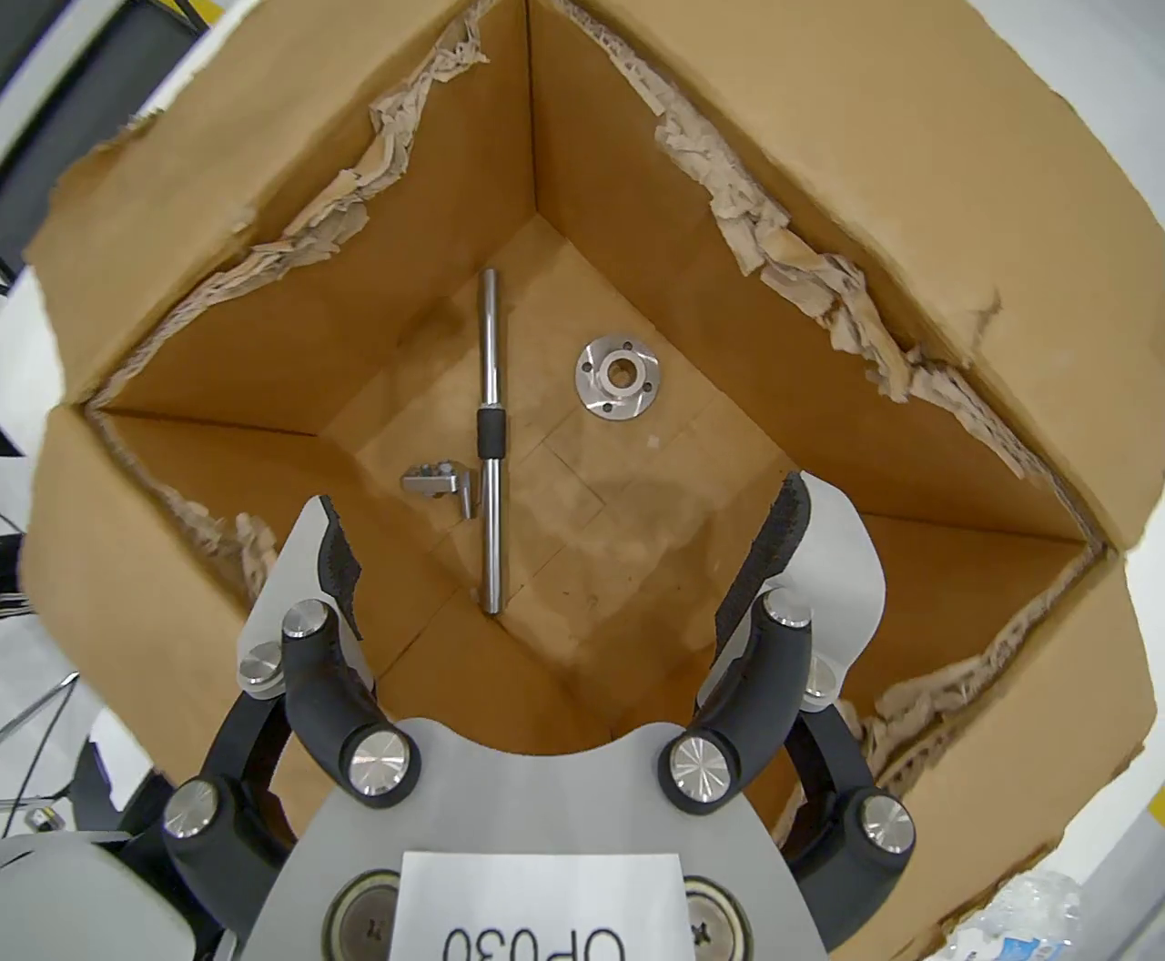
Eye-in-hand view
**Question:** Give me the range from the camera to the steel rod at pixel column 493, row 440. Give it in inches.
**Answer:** 11.3

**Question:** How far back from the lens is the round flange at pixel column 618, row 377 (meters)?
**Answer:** 0.296

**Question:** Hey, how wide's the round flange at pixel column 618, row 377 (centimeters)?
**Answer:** 5.8

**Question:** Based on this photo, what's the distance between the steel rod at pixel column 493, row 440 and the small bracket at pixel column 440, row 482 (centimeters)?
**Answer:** 4.4

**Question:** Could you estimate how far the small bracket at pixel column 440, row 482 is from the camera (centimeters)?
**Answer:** 28.4

